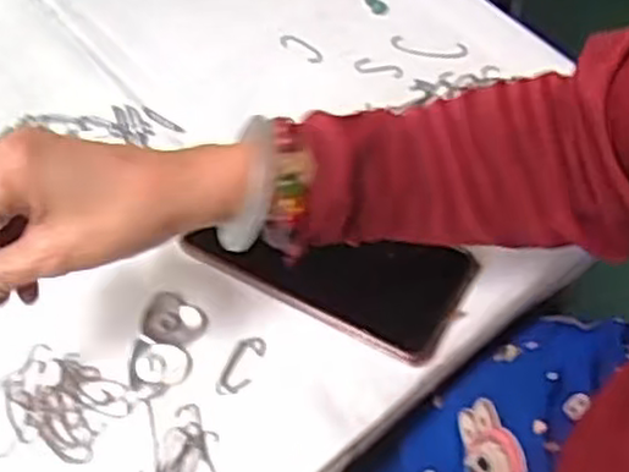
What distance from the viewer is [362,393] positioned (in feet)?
1.51

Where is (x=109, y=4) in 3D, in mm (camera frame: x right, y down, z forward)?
(-155, -174, 622)

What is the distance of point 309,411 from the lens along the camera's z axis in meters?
0.45

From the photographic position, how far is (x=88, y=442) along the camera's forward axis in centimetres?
45.4

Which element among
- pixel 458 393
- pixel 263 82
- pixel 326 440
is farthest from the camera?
pixel 263 82

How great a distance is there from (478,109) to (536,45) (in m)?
0.21

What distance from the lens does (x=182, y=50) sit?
0.59 meters

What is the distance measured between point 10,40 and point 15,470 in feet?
1.05

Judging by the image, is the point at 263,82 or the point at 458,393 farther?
the point at 263,82

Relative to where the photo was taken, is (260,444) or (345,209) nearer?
(345,209)

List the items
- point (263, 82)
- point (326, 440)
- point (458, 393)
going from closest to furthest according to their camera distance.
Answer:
point (326, 440) < point (458, 393) < point (263, 82)

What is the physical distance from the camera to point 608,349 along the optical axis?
0.51 meters

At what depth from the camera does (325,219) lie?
0.39 meters

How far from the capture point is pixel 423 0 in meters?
0.61

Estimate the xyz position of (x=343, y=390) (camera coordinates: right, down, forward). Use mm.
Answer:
(16, 85, 459)

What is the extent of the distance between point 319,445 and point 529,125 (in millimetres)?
198

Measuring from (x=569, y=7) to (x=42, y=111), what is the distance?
913mm

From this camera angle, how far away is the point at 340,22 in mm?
601

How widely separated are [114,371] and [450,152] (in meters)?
0.23

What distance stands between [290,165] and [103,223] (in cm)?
8.5

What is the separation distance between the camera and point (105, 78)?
22.75 inches

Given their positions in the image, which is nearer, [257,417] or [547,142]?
[547,142]

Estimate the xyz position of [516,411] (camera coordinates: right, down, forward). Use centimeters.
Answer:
(12.0, 10.4, 49.7)
